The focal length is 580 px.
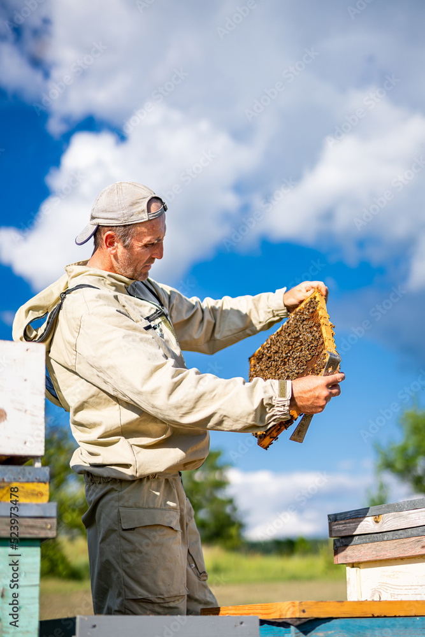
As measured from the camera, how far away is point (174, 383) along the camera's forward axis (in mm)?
3193

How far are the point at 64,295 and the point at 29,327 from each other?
0.32 metres

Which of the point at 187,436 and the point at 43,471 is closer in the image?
the point at 43,471

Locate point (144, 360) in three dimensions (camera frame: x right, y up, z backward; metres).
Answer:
(-0.38, -0.24, -3.25)

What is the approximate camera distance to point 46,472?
7.85ft

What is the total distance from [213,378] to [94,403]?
759mm

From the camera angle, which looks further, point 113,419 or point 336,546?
point 336,546

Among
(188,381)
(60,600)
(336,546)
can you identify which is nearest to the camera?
(188,381)

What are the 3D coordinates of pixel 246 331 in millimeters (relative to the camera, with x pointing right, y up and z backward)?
(298, -113, -5051)

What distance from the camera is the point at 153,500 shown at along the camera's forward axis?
343cm

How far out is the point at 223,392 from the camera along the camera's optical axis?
3.23 metres

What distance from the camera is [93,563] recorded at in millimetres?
3549

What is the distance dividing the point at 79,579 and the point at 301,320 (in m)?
16.5

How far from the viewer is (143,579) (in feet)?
10.9

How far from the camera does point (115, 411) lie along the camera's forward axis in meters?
3.42

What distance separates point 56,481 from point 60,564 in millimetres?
3188

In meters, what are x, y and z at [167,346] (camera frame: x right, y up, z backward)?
(-0.30, -0.18, -3.85)

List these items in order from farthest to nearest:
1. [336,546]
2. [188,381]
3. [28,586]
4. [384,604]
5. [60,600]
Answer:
[60,600] > [336,546] > [188,381] > [384,604] > [28,586]

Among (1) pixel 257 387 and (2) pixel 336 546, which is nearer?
(1) pixel 257 387

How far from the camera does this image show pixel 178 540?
3.52 metres

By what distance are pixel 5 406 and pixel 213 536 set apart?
31.0 metres

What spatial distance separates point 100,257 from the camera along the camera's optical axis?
13.5ft

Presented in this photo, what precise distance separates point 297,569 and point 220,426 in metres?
22.1
